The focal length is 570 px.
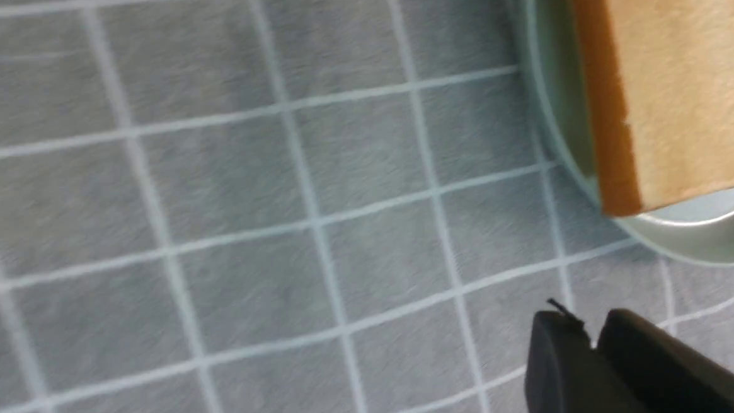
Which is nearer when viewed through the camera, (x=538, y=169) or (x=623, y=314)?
(x=623, y=314)

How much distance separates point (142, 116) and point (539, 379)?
0.138 meters

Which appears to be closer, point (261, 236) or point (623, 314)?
point (623, 314)

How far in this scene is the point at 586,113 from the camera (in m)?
0.200

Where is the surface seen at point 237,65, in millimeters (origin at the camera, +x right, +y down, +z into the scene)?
(-42, -46, 186)

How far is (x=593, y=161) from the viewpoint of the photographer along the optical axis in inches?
8.01

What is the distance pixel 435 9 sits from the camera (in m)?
0.208

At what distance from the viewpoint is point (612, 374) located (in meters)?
0.093

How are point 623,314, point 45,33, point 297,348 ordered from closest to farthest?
point 623,314 < point 45,33 < point 297,348

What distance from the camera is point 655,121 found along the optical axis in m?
0.188

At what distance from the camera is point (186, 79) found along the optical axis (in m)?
0.181

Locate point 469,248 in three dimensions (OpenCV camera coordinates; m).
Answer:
(0.040, 0.016, 0.223)

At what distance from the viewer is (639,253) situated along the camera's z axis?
0.252 metres

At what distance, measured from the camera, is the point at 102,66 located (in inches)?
6.81

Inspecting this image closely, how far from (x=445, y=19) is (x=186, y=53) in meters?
0.093

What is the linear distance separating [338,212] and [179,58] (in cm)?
7.2

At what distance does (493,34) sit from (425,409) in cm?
14.6

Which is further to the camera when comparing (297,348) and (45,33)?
(297,348)

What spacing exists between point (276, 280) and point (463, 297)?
7.5cm

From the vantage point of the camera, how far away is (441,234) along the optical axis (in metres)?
0.218

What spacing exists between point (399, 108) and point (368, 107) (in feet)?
0.039

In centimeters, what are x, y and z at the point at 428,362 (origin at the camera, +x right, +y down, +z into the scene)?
(2.4, 6.1, 22.0)

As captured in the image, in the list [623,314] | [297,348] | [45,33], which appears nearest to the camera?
[623,314]
